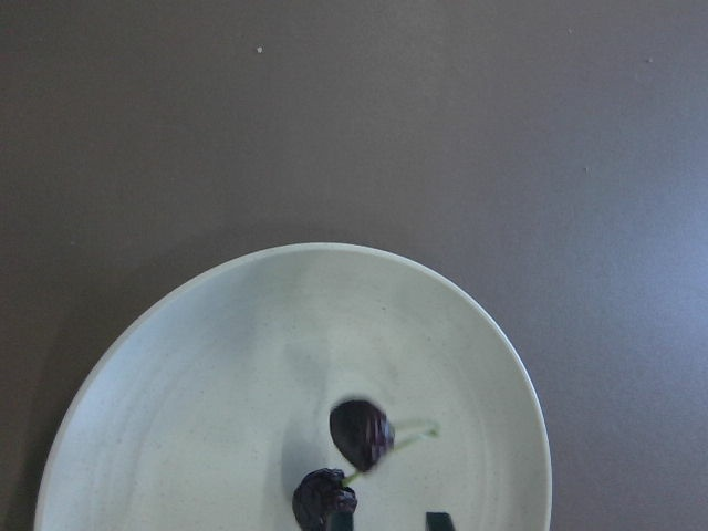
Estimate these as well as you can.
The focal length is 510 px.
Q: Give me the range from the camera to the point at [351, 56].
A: 9.7 inches
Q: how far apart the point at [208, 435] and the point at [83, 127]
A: 5.2 inches
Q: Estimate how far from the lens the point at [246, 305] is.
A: 8.1 inches
